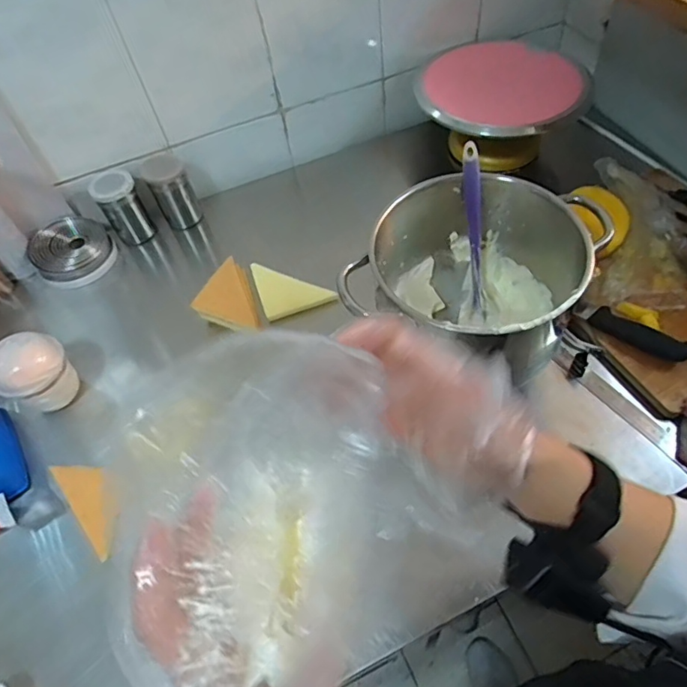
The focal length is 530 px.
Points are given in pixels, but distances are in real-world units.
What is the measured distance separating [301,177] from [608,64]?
593 millimetres

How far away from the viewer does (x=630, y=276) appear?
732 mm

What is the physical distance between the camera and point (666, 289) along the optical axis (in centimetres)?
70.6

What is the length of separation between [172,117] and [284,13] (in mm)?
238

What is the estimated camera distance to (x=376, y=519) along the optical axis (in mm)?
595

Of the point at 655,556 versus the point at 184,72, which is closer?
the point at 655,556

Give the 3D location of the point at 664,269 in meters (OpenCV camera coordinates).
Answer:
(0.457, -0.105, 0.721)

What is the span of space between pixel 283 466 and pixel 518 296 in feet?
1.688

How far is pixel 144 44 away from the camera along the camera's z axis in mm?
771

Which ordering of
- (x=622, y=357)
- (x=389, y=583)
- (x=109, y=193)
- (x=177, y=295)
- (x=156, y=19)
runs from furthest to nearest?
(x=177, y=295) > (x=109, y=193) > (x=156, y=19) > (x=622, y=357) > (x=389, y=583)

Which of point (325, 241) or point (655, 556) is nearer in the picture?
point (655, 556)

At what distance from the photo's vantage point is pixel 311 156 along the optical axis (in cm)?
101.6

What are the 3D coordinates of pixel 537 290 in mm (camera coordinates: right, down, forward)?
(252, -69, 668)

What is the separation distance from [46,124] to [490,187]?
25.45 inches

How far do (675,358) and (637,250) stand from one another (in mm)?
194

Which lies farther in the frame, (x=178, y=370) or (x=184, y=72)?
(x=178, y=370)

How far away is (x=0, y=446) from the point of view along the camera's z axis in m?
0.683

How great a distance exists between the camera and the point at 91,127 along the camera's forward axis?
0.823m

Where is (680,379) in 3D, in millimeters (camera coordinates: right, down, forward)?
(424, 46, 637)

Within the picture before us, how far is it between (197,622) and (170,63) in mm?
814

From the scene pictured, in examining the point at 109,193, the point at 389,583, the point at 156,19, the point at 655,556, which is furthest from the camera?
the point at 109,193

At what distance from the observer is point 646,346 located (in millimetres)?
670

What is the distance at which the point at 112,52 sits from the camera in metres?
0.763
